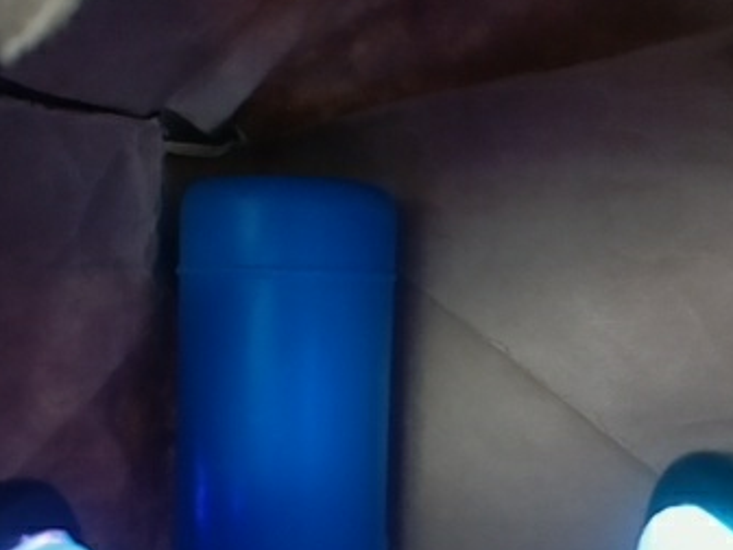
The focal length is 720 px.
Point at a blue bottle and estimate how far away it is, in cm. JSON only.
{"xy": [284, 254], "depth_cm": 10.1}
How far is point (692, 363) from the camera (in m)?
0.10
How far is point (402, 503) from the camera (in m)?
0.12
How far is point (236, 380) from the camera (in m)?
0.10
